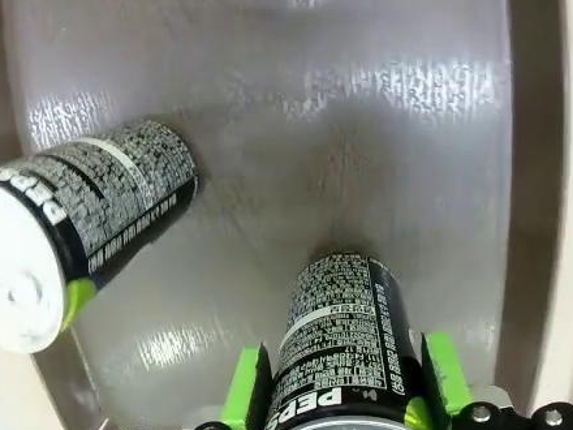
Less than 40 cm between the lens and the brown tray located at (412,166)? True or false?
True.

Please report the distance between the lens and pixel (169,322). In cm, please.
About 25.3 cm.

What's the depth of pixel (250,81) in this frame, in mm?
About 204 mm.

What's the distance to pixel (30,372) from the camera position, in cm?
About 28.8 cm.

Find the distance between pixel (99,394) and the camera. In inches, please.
About 11.1 in.

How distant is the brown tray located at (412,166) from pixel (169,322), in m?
About 0.154 m.

